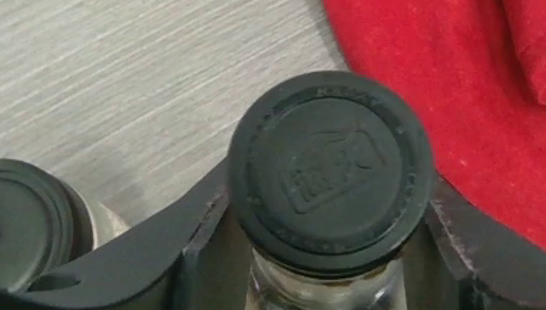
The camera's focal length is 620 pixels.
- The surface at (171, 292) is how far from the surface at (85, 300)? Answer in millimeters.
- ~12 mm.
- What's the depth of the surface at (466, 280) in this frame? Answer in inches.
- ~3.0 in.
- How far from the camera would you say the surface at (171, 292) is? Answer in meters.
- ~0.079 m.
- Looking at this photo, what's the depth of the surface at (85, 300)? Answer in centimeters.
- ~7.0 cm.
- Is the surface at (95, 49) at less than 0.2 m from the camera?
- No.
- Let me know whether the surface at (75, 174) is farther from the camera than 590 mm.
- No.
